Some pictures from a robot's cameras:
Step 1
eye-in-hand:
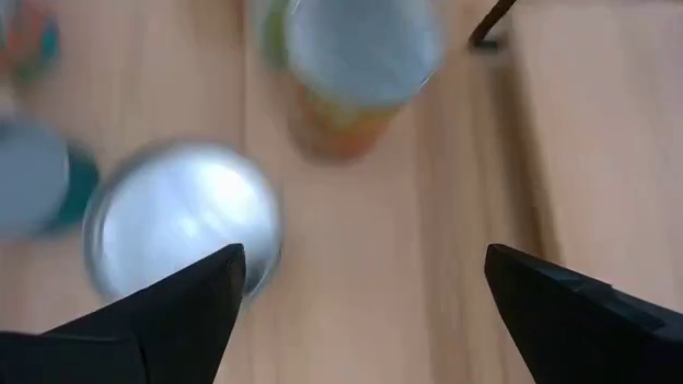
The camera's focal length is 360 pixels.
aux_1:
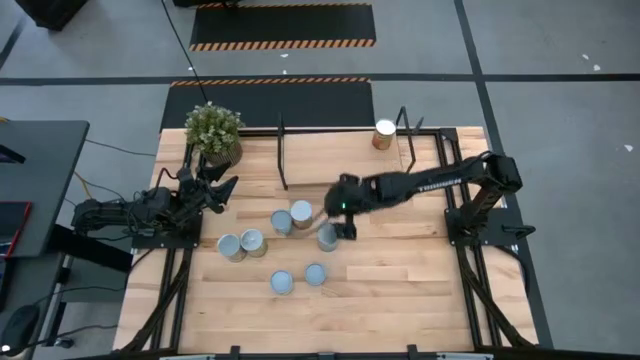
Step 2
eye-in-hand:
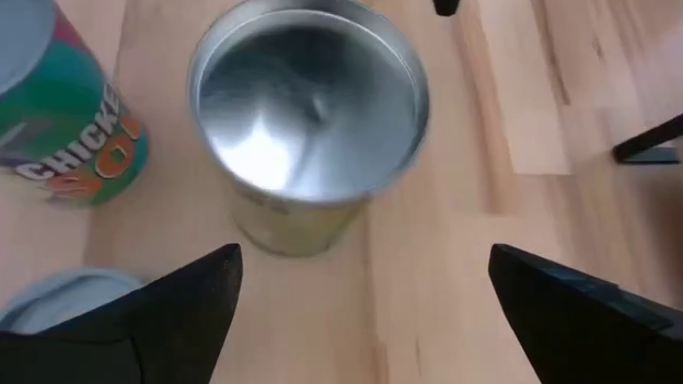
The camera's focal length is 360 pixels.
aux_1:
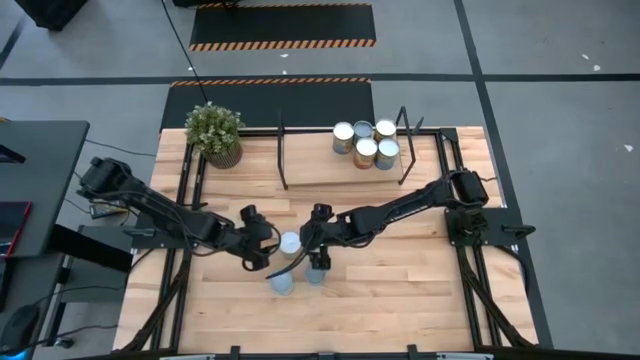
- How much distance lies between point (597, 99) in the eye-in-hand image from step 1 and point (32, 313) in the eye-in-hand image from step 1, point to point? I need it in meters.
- about 0.353 metres
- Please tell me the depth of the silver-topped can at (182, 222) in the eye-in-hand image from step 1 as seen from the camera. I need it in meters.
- about 0.121 metres
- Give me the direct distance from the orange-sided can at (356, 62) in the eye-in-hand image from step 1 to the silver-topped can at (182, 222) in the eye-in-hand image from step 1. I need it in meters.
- about 0.089 metres
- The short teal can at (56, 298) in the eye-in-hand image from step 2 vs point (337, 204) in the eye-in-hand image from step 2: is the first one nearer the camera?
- no
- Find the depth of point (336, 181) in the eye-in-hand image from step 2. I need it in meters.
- about 0.096 metres
